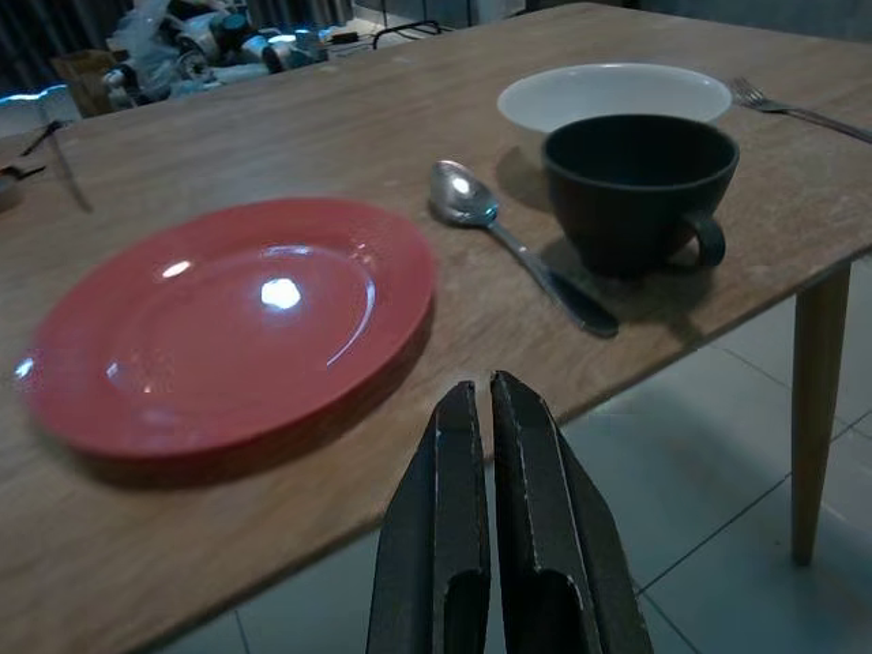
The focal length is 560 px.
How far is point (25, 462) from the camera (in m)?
0.24
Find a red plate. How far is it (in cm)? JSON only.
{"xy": [225, 318], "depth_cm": 30.3}
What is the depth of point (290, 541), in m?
0.20
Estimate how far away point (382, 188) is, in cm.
41.7
